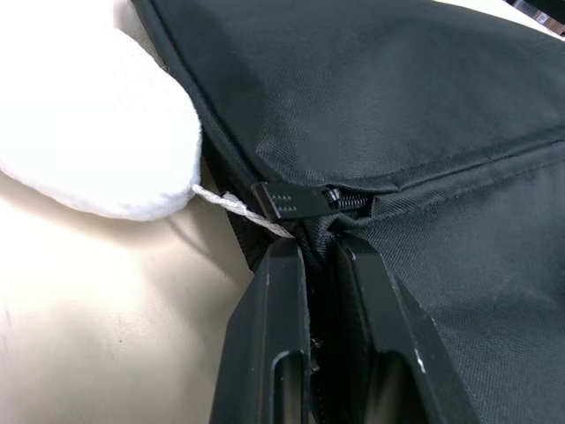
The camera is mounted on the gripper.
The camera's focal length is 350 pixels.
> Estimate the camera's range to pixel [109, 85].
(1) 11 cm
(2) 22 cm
1
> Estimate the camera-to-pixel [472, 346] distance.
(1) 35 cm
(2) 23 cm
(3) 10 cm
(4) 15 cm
3
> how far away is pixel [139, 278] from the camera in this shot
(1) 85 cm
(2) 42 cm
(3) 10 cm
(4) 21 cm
3
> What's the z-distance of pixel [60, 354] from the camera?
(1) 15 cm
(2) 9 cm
2
